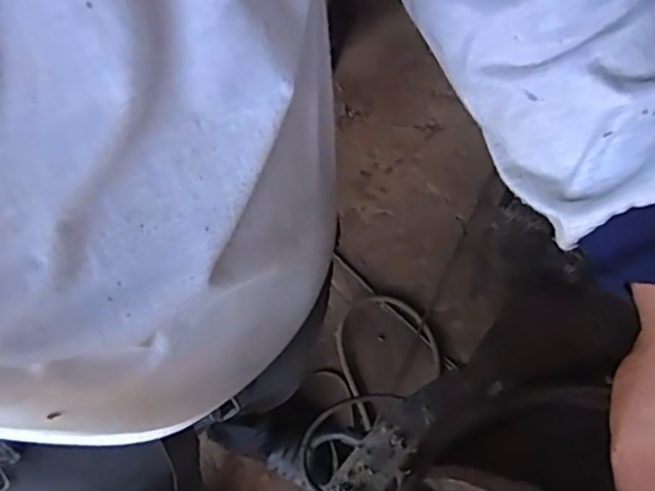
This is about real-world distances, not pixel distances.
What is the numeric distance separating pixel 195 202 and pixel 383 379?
1.04m

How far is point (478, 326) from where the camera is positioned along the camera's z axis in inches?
50.13

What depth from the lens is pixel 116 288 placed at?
0.781ft

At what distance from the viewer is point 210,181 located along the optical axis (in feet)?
0.77

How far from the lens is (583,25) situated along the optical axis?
0.26 metres

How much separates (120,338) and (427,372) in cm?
105.5

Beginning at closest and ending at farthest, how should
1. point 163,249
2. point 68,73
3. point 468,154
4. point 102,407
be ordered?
point 68,73 < point 163,249 < point 102,407 < point 468,154

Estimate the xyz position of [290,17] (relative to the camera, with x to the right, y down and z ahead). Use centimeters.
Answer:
(-1.2, -7.3, 22.2)

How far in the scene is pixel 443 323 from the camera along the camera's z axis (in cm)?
128.4

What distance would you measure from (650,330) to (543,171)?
0.263ft

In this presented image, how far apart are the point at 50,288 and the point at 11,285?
0.51 inches

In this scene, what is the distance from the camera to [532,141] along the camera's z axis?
28.5cm

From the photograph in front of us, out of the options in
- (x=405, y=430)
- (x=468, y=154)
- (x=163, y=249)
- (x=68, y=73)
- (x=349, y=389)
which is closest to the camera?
(x=68, y=73)

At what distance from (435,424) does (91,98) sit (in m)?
0.27

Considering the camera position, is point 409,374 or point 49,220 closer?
point 49,220

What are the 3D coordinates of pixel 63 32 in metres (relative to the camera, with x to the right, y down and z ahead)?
(-0.073, -0.058, 0.188)

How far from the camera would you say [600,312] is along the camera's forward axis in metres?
0.39

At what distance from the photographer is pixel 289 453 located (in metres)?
1.12

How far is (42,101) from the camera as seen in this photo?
0.664ft

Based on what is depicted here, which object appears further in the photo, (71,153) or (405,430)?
(405,430)

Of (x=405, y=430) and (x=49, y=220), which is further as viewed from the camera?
(x=405, y=430)

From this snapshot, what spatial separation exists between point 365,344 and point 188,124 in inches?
42.28

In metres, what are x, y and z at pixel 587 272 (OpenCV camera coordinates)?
(0.156, 0.017, 0.391)
